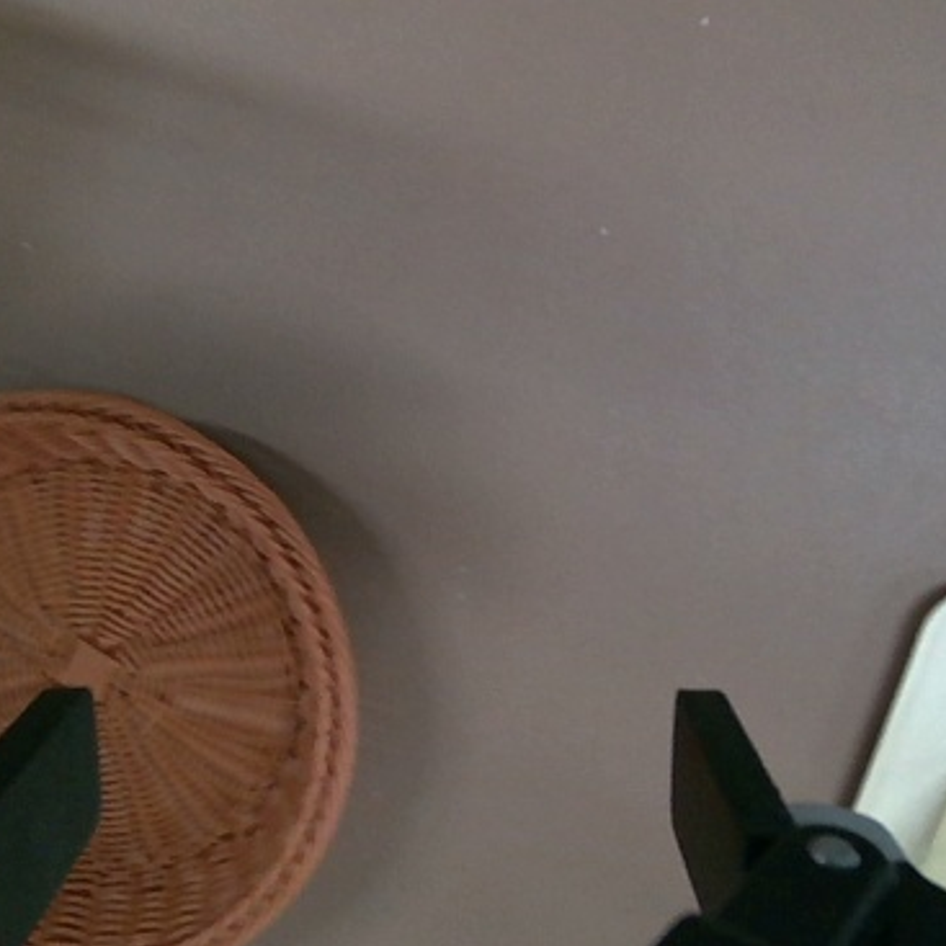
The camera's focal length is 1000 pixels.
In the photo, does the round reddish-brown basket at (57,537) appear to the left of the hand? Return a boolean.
true
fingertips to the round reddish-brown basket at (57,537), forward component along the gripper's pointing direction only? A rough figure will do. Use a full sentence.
Projected onto the approach axis, the distance from the fingertips to the round reddish-brown basket at (57,537) comes to 13 inches.
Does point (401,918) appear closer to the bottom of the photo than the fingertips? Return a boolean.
True.
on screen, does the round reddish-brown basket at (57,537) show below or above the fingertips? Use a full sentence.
The round reddish-brown basket at (57,537) appears above the fingertips in the photo.
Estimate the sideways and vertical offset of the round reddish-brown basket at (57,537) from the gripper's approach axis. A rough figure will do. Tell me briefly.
Move the gripper 8 inches left and 3 inches down.
